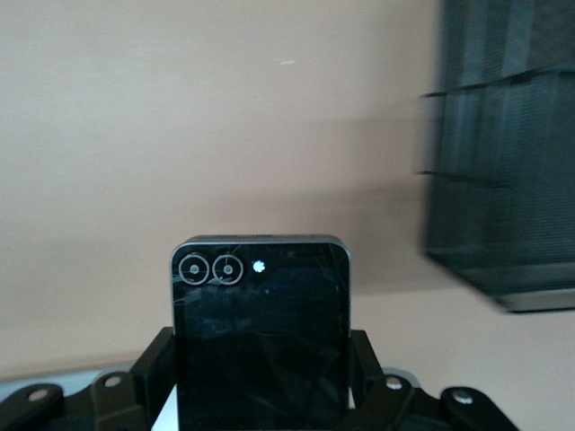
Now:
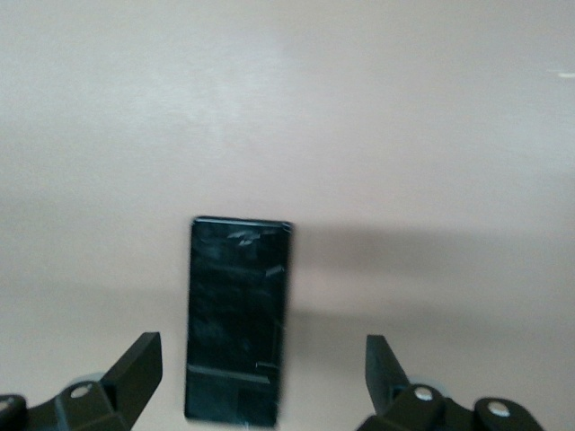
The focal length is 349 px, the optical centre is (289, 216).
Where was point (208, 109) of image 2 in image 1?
[60, 119]
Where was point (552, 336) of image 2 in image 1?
[320, 228]
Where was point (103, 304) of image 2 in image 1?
[18, 265]
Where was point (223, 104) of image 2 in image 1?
[69, 114]
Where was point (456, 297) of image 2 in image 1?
[256, 215]
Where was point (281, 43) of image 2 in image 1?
[100, 67]
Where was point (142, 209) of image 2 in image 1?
[30, 195]
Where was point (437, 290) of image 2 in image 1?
[242, 213]
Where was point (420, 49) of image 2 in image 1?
[194, 59]
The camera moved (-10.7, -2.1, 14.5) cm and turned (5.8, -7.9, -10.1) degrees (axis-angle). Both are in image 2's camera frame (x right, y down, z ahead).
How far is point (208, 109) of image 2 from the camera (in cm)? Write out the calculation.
Same point in image 1: (60, 119)
Lens distortion: small
Without the rotation = (60, 119) rotated by (-5.8, 7.9, 10.1) degrees = (143, 131)
Parallax in x = 143 − 208 = -65 px
Pixels from centre = 143 − 289 = -146 px
Depth = (focal length × move right − pixels from centre × move ahead) ÷ parallax = (349 × (-10.7) − (-146) × 14.5) ÷ (-65) = (-3734.3 − (-2117)) ÷ (-65) = -1617.3 ÷ (-65) = 24.9 cm
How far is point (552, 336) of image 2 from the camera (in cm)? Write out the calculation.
Same point in image 1: (320, 228)
Lens distortion: small
Without the rotation = (320, 228) rotated by (-5.8, 7.9, 10.1) degrees = (364, 274)
Parallax in x = 364 − 552 = -188 px
Pixels from centre = 364 − 289 = 75 px
Depth = (focal length × move right − pixels from centre × move ahead) ÷ parallax = (349 × (-10.7) − 75 × 14.5) ÷ (-188) = (-3734.3 − 1087.5) ÷ (-188) = -4821.8 ÷ (-188) = 25.6 cm
